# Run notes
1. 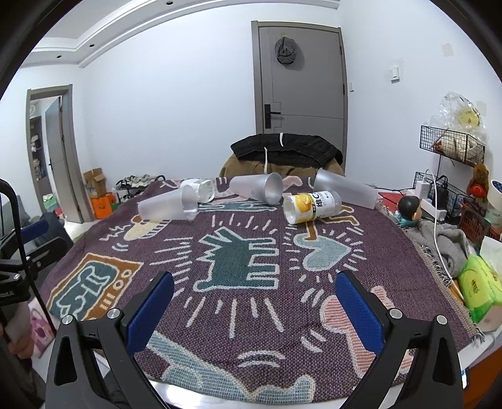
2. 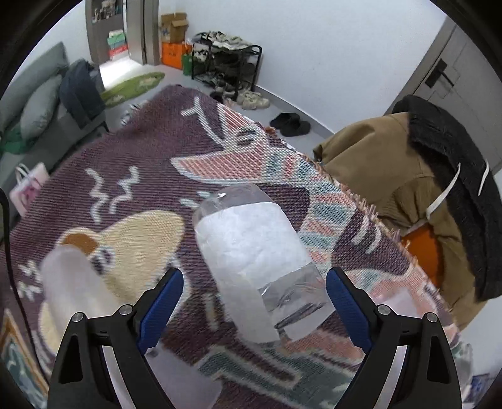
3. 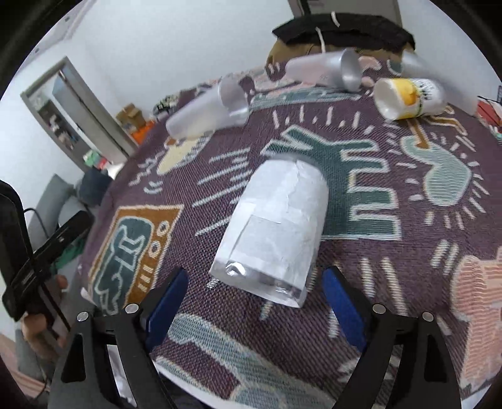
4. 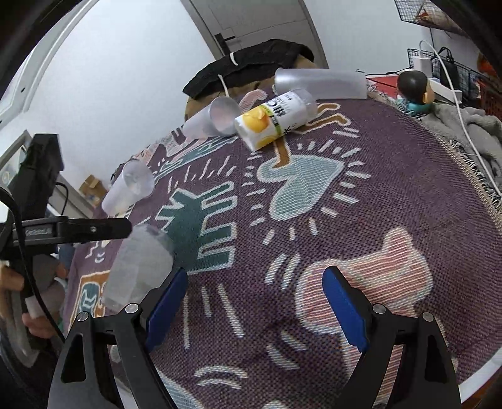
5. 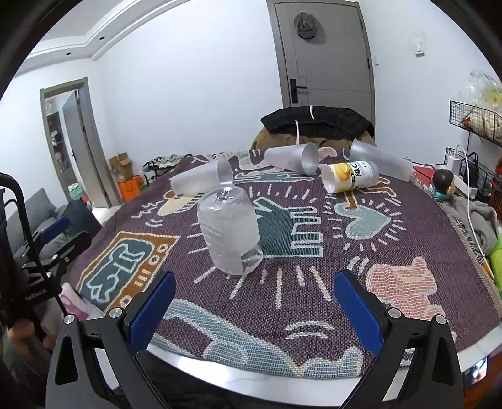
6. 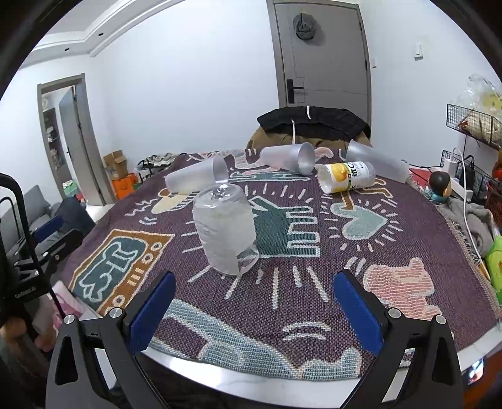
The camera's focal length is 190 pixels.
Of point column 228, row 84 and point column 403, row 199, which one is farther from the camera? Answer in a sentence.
Checking point column 403, row 199 against point column 228, row 84, the farther from the camera turns out to be point column 228, row 84.

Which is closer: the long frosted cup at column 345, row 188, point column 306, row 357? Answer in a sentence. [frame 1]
Between the long frosted cup at column 345, row 188 and point column 306, row 357, the lens is nearest to point column 306, row 357.

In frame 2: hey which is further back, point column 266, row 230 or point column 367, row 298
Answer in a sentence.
Ranking point column 266, row 230 and point column 367, row 298 by depth, the farther comes out as point column 266, row 230.

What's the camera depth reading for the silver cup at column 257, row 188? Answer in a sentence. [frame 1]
From the look of it, the silver cup at column 257, row 188 is 49.6 cm from the camera.

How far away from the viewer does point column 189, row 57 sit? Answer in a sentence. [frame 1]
Along the camera's viewing axis, point column 189, row 57 is 135.2 cm out.

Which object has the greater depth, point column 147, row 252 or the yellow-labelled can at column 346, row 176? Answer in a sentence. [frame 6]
Of point column 147, row 252 and the yellow-labelled can at column 346, row 176, the camera is farther from the yellow-labelled can at column 346, row 176.

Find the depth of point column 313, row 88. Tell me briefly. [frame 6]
The depth of point column 313, row 88 is 139.5 cm.

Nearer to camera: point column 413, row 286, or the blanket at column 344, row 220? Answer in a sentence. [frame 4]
The nearer to the camera, of point column 413, row 286 and the blanket at column 344, row 220, is point column 413, row 286.

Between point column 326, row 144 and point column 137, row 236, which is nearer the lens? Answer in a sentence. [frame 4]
Looking at point column 137, row 236 and point column 326, row 144, what sits nearer the lens is point column 137, row 236.

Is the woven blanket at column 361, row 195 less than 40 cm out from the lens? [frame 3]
Yes.

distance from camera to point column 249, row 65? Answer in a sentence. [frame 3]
The photo places point column 249, row 65 at a depth of 133.8 cm.

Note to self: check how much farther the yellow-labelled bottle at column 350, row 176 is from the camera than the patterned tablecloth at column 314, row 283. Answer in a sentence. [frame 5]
Along the depth axis, the yellow-labelled bottle at column 350, row 176 lies beyond the patterned tablecloth at column 314, row 283 by 13.6 cm.

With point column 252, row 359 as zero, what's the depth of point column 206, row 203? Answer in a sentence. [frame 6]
The range offset of point column 206, row 203 beyond point column 252, row 359 is 5.4 cm.

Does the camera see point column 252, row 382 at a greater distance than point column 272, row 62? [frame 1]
No.

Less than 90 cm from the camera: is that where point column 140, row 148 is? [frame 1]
No.

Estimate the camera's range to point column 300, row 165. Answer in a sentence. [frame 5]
Point column 300, row 165 appears at a camera distance of 45.6 cm.

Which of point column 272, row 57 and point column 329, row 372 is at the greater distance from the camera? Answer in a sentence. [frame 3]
Of point column 272, row 57 and point column 329, row 372, the one sitting further away is point column 272, row 57.

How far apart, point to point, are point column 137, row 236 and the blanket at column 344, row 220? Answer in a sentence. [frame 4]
As the crow flies, point column 137, row 236 to the blanket at column 344, row 220 is 21.3 cm.

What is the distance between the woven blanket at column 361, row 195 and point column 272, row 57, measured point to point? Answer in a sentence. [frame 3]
The distance of the woven blanket at column 361, row 195 from point column 272, row 57 is about 63.5 cm.

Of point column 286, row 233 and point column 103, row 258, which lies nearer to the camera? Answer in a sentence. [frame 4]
For point column 286, row 233 versus point column 103, row 258, closer to the camera is point column 286, row 233.

